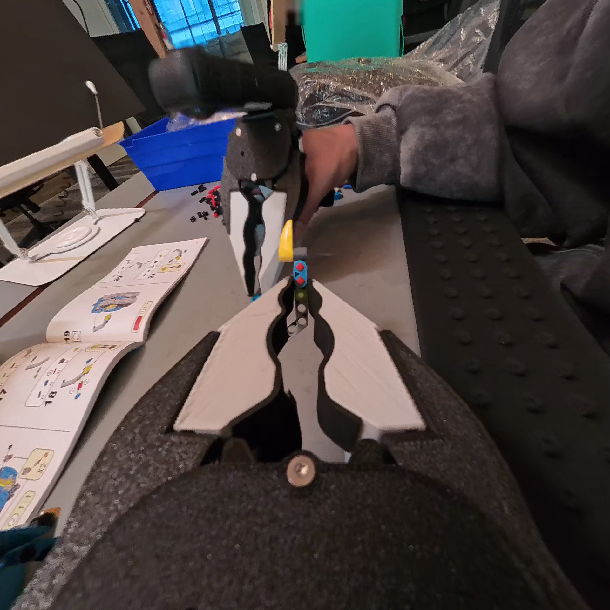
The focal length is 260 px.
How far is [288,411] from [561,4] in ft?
1.209

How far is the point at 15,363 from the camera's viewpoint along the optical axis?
0.808 feet

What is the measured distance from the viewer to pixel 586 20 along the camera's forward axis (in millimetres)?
178

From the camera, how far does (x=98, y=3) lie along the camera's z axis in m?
3.758

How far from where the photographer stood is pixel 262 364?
3.18 inches

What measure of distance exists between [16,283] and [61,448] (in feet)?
1.221

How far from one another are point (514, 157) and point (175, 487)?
347 millimetres

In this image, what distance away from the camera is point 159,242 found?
40.7cm

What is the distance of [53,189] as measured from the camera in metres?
2.715

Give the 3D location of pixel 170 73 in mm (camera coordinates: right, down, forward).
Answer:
(-78, -134, 148)

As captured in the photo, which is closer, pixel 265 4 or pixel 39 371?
pixel 39 371

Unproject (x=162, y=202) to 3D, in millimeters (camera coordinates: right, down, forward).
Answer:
(-291, -209, 523)

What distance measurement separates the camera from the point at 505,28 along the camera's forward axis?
35.19 inches

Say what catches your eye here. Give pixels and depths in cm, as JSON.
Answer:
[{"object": "black studded mat", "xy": [495, 330], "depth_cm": 17.5}, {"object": "open instruction booklet", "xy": [99, 313], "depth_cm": 28.4}, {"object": "blue bin", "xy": [185, 155], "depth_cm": 50.6}, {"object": "grey holed beam", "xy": [301, 315], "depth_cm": 14.4}]

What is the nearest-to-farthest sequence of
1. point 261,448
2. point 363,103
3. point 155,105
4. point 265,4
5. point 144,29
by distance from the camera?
point 261,448 → point 363,103 → point 155,105 → point 144,29 → point 265,4

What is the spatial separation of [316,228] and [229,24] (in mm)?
6877

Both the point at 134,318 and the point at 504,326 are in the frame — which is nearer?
the point at 504,326

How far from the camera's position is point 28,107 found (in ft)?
1.126
